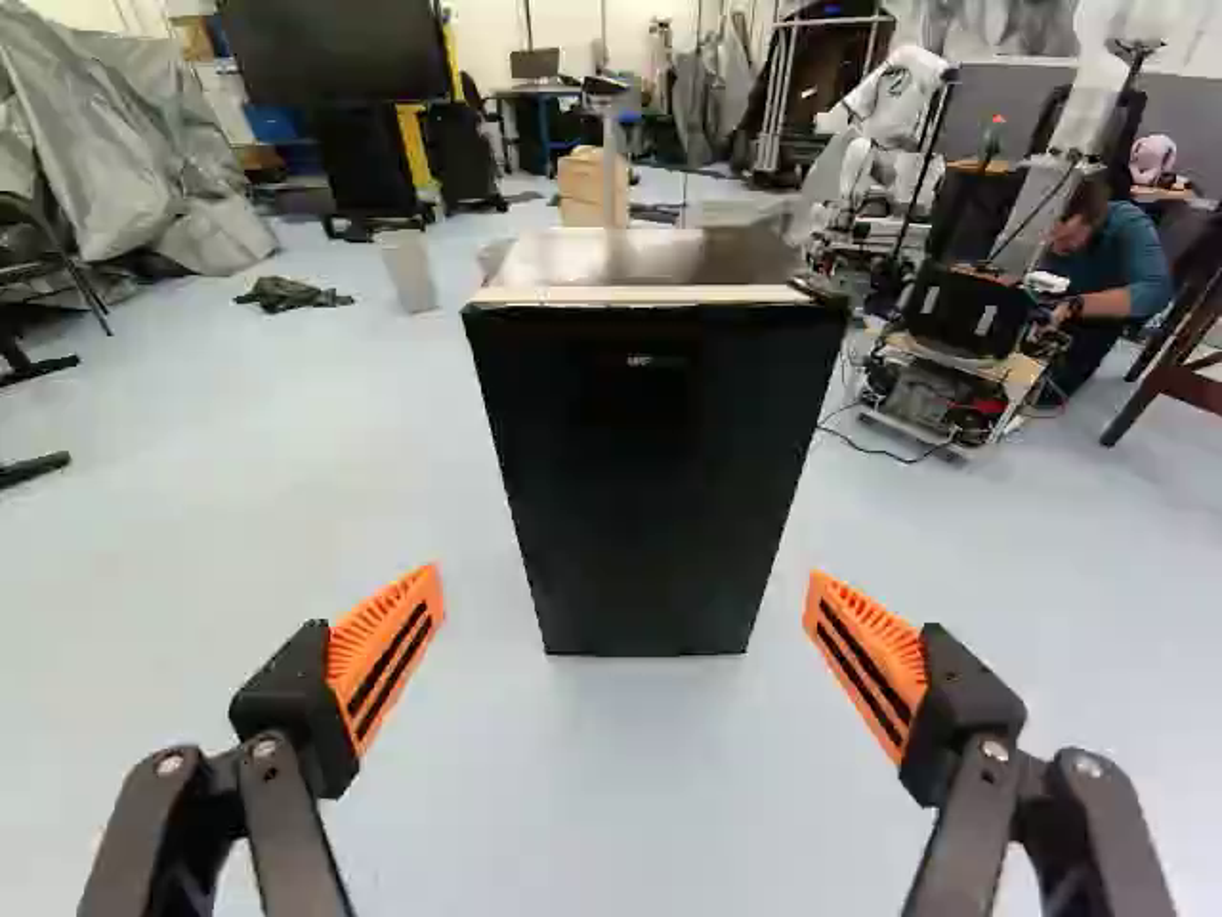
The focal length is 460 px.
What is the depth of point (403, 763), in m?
0.899
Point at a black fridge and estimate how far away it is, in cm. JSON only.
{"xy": [648, 469], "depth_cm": 68.7}
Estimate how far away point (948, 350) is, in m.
1.288
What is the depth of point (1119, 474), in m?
1.531
